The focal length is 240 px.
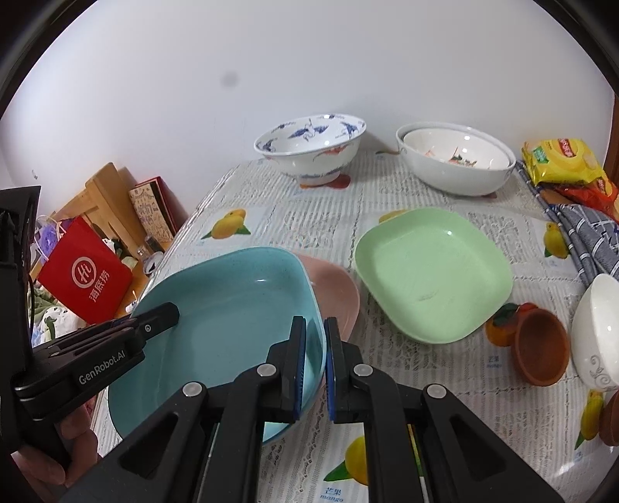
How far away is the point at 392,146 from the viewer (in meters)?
0.41

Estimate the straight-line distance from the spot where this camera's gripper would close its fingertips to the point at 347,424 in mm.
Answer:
94

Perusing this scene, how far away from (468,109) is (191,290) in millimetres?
518

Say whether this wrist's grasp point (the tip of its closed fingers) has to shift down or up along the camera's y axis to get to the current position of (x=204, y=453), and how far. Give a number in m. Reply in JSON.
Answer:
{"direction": "down", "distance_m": 0.021}

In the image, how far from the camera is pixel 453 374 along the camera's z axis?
0.16m

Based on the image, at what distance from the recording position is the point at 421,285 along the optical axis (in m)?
0.22

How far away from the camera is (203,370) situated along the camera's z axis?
14.3cm

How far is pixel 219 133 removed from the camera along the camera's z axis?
0.46 meters

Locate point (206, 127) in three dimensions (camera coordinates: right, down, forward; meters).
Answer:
(-0.252, -0.321, 0.452)

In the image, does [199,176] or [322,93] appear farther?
[199,176]

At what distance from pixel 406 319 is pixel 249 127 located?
1.562ft

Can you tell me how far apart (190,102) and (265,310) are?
536mm

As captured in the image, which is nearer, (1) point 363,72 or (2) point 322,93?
(1) point 363,72

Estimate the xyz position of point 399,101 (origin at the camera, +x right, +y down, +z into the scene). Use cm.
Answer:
(15.5, -29.8, 34.4)

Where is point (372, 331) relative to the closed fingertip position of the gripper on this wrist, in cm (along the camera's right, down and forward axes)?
(5.0, 2.4, 7.3)

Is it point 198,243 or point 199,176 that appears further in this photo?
point 199,176

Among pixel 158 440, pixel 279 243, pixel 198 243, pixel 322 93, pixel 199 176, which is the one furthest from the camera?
pixel 199 176

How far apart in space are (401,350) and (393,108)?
16.07 inches

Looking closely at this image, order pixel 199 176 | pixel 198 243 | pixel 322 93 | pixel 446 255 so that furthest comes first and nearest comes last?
pixel 199 176 → pixel 322 93 → pixel 198 243 → pixel 446 255

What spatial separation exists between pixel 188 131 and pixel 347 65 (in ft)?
1.31

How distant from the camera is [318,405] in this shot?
16.8cm

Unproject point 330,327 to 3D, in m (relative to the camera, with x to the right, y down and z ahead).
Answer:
(0.008, 0.030, 0.108)

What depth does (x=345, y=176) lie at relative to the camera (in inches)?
14.93

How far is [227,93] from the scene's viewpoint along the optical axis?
15.19 inches

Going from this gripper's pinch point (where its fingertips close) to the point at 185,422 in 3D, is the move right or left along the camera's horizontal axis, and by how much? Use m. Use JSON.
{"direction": "left", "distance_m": 0.037}

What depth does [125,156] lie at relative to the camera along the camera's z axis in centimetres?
53.6

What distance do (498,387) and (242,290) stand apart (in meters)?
0.23
